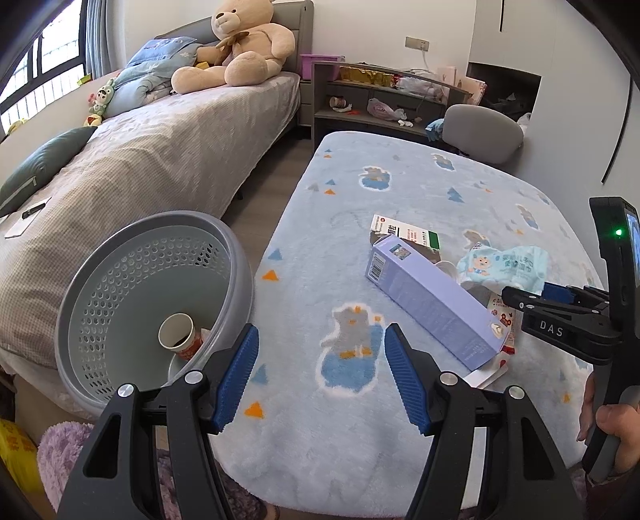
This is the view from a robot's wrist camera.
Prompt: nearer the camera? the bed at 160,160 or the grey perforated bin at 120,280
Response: the grey perforated bin

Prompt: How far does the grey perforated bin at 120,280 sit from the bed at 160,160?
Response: 36.6 centimeters

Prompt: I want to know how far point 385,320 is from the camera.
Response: 22.2 centimeters

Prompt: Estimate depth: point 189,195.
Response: 62.3 centimeters

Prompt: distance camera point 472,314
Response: 17.7 centimeters

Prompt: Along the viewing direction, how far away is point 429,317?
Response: 20.5 centimeters

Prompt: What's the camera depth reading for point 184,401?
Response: 6.0 centimeters

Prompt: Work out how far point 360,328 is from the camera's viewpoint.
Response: 21.6 centimeters

